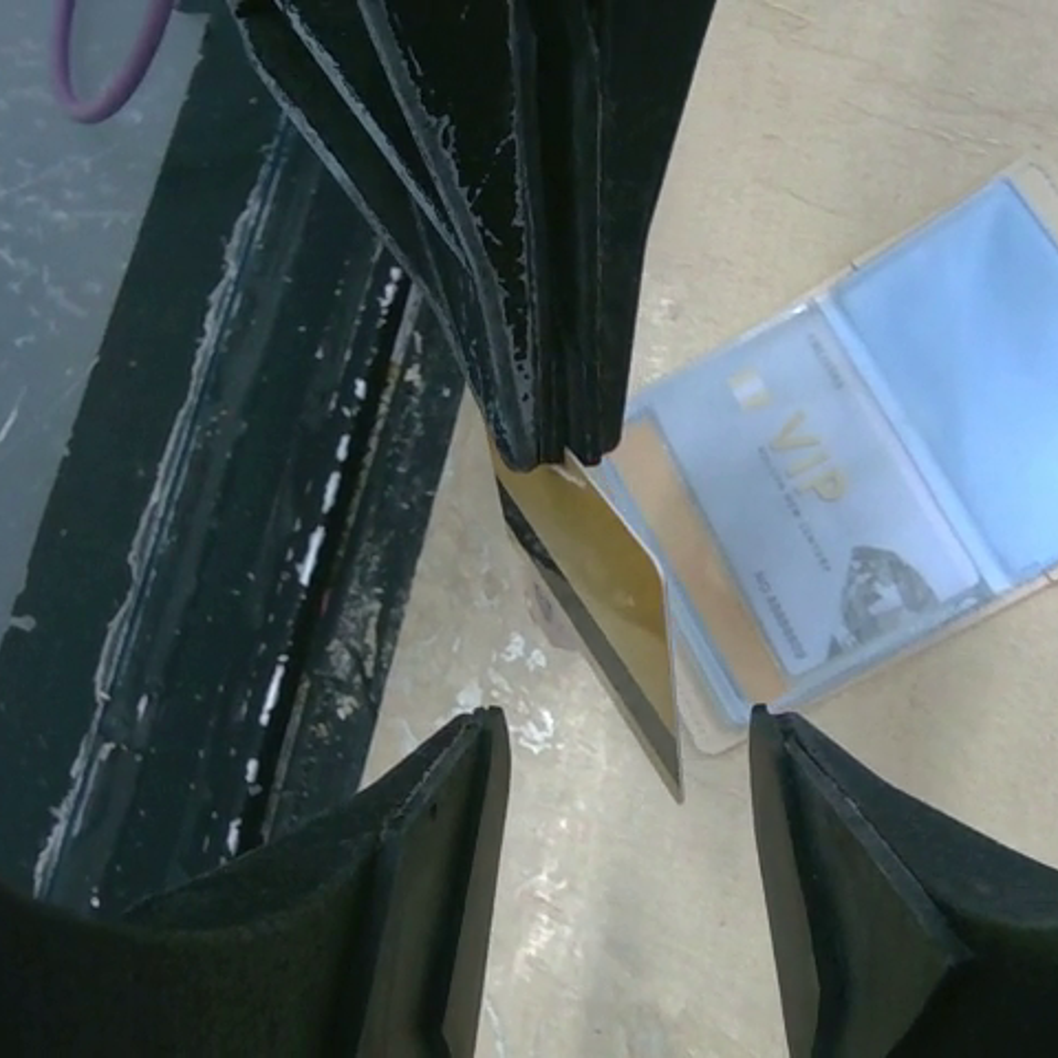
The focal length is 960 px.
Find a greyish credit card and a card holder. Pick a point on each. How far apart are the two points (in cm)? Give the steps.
Greyish credit card: pixel (827, 523), depth ≈ 25.1 cm
Card holder: pixel (964, 424), depth ≈ 25.0 cm
Difference in the image plane ≈ 4.4 cm
Depth difference = 25.1 - 25.0 = 0.1 cm
Distance = √(difference in the image plane² + depth difference²) = √(4.4² + 0.1²) = 4.4 cm
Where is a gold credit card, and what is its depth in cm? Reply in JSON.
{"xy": [587, 556], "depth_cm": 15.2}
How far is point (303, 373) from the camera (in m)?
0.321
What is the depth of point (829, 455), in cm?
25.5
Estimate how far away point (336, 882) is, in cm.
7.9
